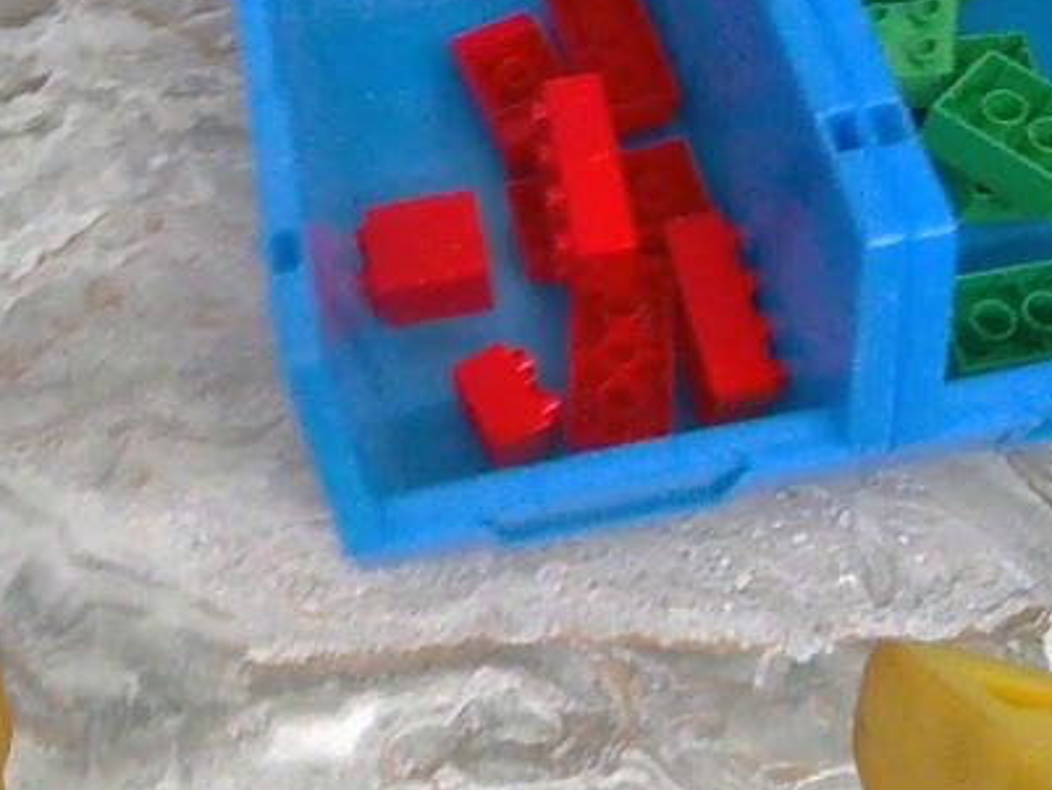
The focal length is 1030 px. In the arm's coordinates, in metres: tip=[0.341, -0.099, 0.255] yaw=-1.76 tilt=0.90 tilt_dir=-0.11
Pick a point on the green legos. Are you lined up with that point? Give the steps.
Green legos: at (1006, 135)
Spot straight below the gripper: (513, 777)
Gap right in the image ≈ 0.164 m
Gap up in the image ≈ 0.182 m
Image right, in the arm's axes = (cos(yaw), sin(yaw)) = (cos(-1.76), sin(-1.76)) = (-0.188, -0.982)
Image up, in the arm's axes = (-sin(yaw), cos(yaw)) = (0.982, -0.188)
Move = gap right * image right + gap up * image up = 0.164 * (-0.188, -0.982) + 0.182 * (0.982, -0.188) = (0.148, -0.195) m
New position = tip + move = (0.341, -0.099) + (0.148, -0.195) = (0.489, -0.294) m
Distance to move = sqrt(0.148^2 + (-0.195)^2) = 0.245 m
Lined up (within 0.02 m)? 0.245 >= 0.02, so no
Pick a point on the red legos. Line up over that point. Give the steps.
Red legos: at (612, 242)
Spot straight below the gripper: (513, 777)
Gap right in the image ≈ 0.038 m
Gap up in the image ≈ 0.146 m
Image right, in the arm's axes = (cos(yaw), sin(yaw)) = (cos(-1.76), sin(-1.76)) = (-0.188, -0.982)
Image up, in the arm's axes = (-sin(yaw), cos(yaw)) = (0.982, -0.188)
Move = gap right * image right + gap up * image up = 0.038 * (-0.188, -0.982) + 0.146 * (0.982, -0.188) = (0.136, -0.065) m
New position = tip + move = (0.341, -0.099) + (0.136, -0.065) = (0.477, -0.164) m
Distance to move = sqrt(0.136^2 + (-0.065)^2) = 0.151 m
Lined up before moving (within 0.02 m)? 0.151 >= 0.02, so no
